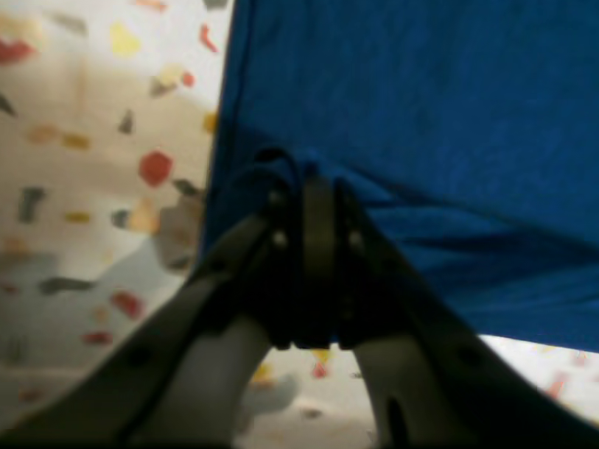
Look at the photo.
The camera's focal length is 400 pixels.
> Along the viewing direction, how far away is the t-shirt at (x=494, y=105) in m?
0.19 m
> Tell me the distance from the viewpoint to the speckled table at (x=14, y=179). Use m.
0.16 m
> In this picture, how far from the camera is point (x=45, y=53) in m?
0.16 m
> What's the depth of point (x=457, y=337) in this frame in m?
0.07 m
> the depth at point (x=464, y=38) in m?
0.19 m
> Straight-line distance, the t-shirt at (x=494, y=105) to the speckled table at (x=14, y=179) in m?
0.21 m
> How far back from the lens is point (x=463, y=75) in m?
0.19 m
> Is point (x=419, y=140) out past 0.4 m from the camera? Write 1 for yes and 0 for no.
0
